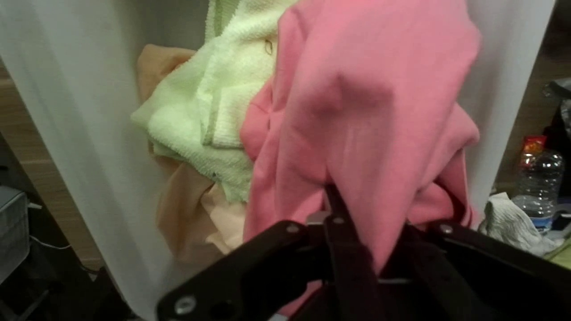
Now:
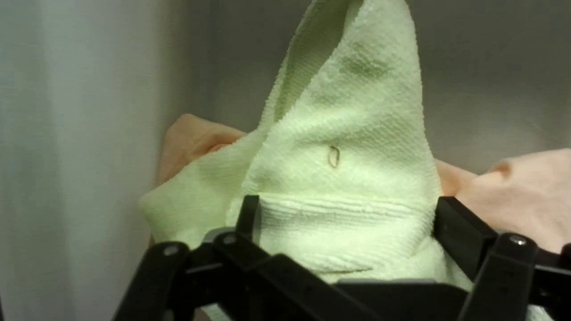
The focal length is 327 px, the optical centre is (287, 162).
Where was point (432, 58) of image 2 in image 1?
out of view
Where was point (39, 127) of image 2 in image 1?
[52, 71]
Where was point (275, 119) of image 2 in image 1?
[216, 34]
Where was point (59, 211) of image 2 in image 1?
[83, 128]
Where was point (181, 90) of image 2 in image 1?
[138, 26]
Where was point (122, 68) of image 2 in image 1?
[90, 17]
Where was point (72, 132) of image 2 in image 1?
[73, 71]
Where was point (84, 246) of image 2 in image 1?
[106, 151]
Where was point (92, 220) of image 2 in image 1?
[105, 133]
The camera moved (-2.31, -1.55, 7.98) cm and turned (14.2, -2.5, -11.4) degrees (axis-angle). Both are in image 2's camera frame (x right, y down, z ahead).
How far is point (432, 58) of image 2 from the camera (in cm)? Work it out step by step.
Same point in image 1: out of view, so can't triangulate
Depth by eye ≈ 17.0 cm
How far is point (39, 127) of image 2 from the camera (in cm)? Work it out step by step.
Same point in image 1: (52, 71)
Lens distortion: small
Corrected for the turn = (52, 71) rotated by (-14.2, 2.5, 11.4) degrees = (97, 116)
Parallax in x = 97 − 39 = 58 px
Pixels from centre = 97 − 287 = -190 px
Depth = (focal length × move right − pixels from centre × move ahead) / parallax = (327 × (-2.31) − (-190) × 7.98) / 58 = (-755.37 − (-1516.2)) / 58 = 760.83 / 58 = 13.1 cm
